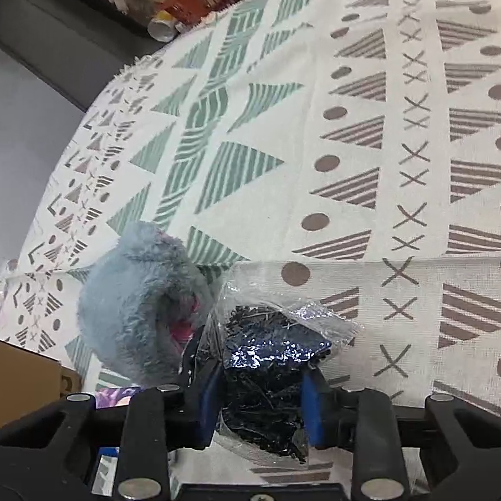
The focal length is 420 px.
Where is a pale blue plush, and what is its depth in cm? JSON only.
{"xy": [143, 286], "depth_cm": 22.8}
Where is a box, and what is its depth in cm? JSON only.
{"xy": [8, 383], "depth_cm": 28.4}
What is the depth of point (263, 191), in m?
0.287
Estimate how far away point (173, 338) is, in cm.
24.5
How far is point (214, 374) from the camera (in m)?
0.124
